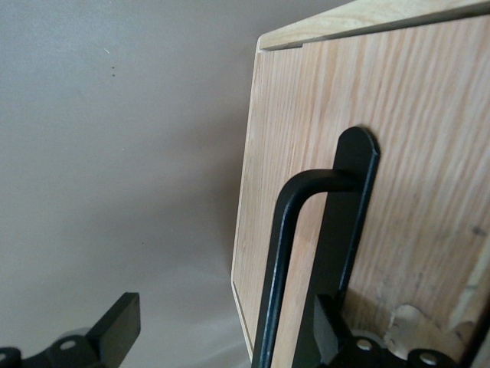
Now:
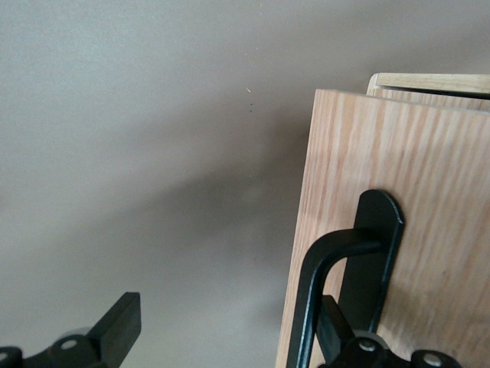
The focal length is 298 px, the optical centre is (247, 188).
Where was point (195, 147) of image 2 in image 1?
[52, 113]
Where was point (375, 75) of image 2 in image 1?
[259, 38]
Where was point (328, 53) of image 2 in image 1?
[201, 9]
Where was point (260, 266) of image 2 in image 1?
[152, 251]
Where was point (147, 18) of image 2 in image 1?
out of view
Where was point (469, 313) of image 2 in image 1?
moved
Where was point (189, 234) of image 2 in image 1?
[60, 212]
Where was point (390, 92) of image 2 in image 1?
[267, 54]
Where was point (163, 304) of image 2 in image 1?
[41, 289]
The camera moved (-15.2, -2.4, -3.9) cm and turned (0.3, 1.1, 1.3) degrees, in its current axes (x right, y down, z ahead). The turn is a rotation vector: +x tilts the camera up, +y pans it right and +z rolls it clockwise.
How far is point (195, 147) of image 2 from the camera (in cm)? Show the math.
Match in image 1: (52, 113)
Lens distortion: small
Without the rotation = (52, 113) rotated by (-0.3, -1.1, -1.3) degrees = (42, 118)
Disparity in x = 42 - 195 = -153 px
Pixels from centre = 42 - 247 = -205 px
Depth = (focal length × move right - pixels from centre × move ahead) / disparity = (298 × (-15.2) - (-205) × (-3.9)) / (-153) = (-4529.6 - 799.5) / (-153) = -5329.1 / (-153) = 34.8 cm
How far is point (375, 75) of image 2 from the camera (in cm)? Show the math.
Match in image 1: (259, 38)
Lens distortion: small
Without the rotation = (259, 38) rotated by (-0.3, -1.1, -1.3) degrees = (250, 40)
Disparity in x = 250 - 375 = -125 px
Pixels from centre = 250 - 247 = 3 px
Depth = (focal length × move right - pixels from centre × move ahead) / disparity = (298 × (-15.2) - 3 × (-3.9)) / (-125) = (-4529.6 - (-11.7)) / (-125) = -4517.9 / (-125) = 36.1 cm
